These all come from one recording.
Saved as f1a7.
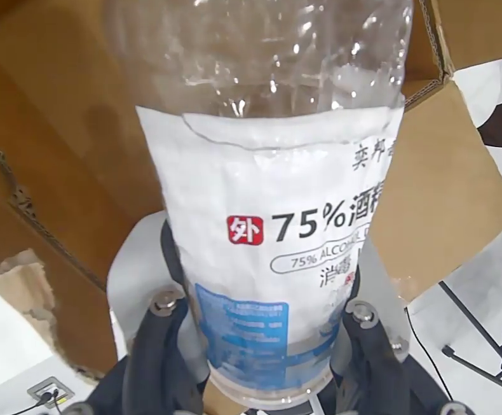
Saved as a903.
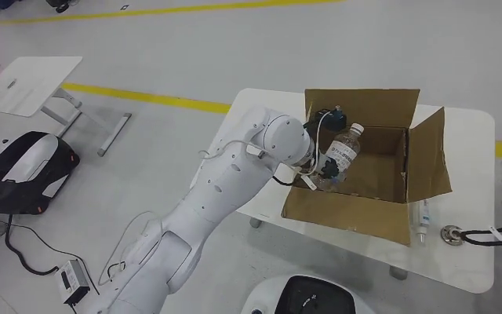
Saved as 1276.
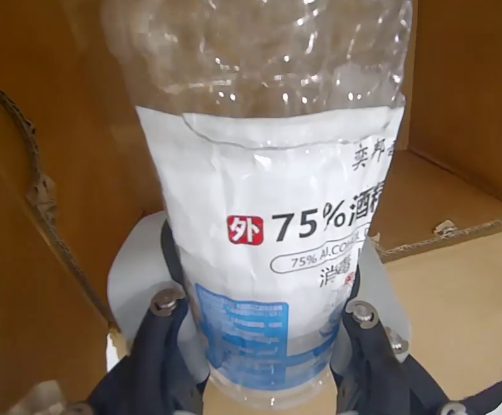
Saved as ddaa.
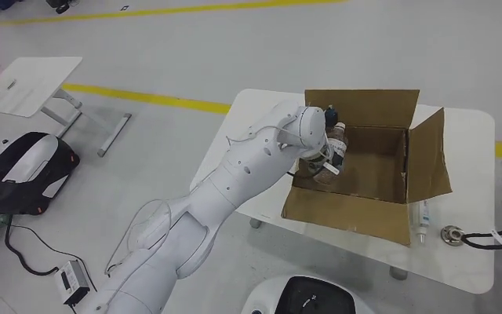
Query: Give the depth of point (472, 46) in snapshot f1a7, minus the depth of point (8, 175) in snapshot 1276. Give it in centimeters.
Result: 7.0 cm
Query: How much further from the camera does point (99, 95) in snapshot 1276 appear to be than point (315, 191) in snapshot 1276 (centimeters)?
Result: around 20.7 cm
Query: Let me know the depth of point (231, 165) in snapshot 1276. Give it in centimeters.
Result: around 6.3 cm
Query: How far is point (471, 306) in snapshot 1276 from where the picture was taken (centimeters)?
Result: around 19.6 cm
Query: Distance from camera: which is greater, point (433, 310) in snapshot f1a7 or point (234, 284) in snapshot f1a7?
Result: point (433, 310) in snapshot f1a7
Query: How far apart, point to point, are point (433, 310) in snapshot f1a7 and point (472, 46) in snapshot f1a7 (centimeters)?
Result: around 149.6 cm
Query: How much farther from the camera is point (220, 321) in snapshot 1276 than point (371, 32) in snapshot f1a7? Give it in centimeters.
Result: 2.8 cm
